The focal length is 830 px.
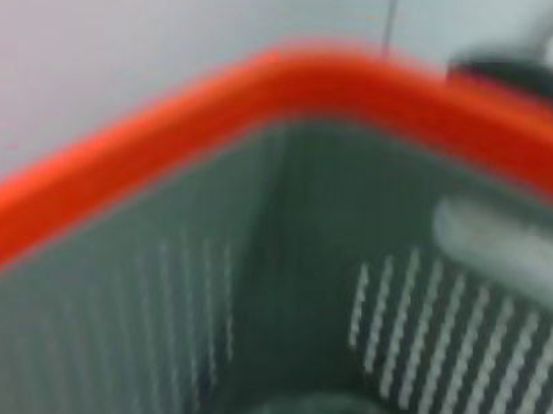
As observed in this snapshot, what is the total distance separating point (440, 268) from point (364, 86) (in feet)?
0.265

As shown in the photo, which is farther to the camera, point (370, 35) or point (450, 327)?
point (370, 35)

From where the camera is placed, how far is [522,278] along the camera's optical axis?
31.5 cm

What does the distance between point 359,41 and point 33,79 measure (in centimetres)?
22.0

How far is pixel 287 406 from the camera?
0.419m

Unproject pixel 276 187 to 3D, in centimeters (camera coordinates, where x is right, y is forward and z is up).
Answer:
(0.0, 33.4, 0.8)

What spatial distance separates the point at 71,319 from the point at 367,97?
0.134 metres

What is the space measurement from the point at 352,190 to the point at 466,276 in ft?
0.184

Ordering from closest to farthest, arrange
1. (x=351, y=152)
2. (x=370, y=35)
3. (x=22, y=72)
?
(x=22, y=72) → (x=351, y=152) → (x=370, y=35)

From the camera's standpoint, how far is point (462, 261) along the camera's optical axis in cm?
32.5

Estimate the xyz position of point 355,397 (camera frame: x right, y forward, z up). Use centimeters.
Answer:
(3.8, 40.3, -9.3)

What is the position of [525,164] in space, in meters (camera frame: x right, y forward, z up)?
(0.085, 0.287, 0.014)

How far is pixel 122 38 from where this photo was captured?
0.311 metres

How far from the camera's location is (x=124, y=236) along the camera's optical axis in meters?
0.286

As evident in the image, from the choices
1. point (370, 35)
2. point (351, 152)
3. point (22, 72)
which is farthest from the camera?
point (370, 35)

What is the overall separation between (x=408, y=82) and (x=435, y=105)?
0.013 meters

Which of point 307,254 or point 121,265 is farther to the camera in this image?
point 307,254

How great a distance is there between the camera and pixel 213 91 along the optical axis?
0.289 m

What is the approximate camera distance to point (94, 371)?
311 millimetres

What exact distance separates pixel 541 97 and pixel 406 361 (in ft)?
0.517

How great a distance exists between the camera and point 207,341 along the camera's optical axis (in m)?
0.360

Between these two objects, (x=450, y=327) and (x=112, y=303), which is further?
(x=450, y=327)

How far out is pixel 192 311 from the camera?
34.1cm
